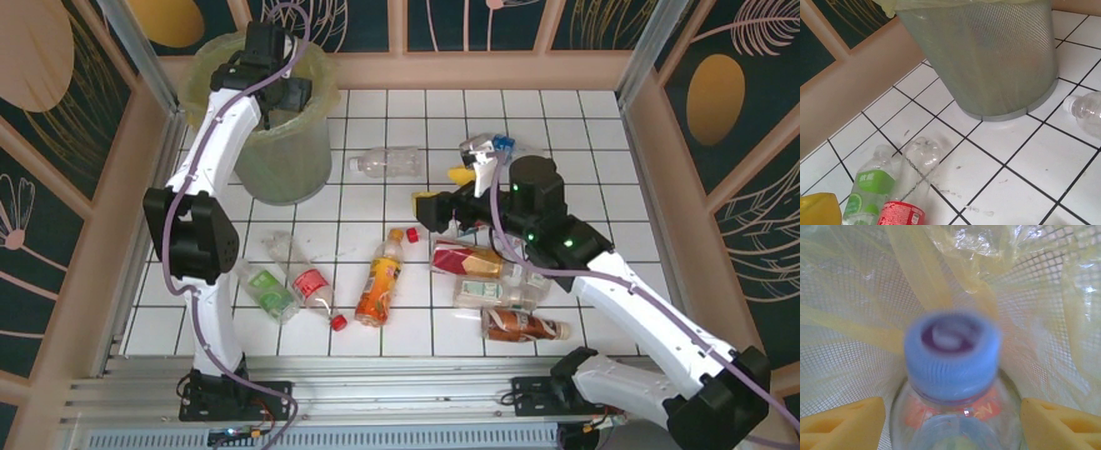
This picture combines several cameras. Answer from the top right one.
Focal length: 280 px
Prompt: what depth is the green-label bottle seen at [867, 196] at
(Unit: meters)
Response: 0.438 meters

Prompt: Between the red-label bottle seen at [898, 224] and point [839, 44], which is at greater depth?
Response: Point [839, 44]

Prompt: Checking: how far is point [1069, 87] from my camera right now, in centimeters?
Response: 48.4 centimeters

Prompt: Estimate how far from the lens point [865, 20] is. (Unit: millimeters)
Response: 710 millimeters

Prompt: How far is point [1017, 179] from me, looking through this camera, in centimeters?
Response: 41.1 centimeters

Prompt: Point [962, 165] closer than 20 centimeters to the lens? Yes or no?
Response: No

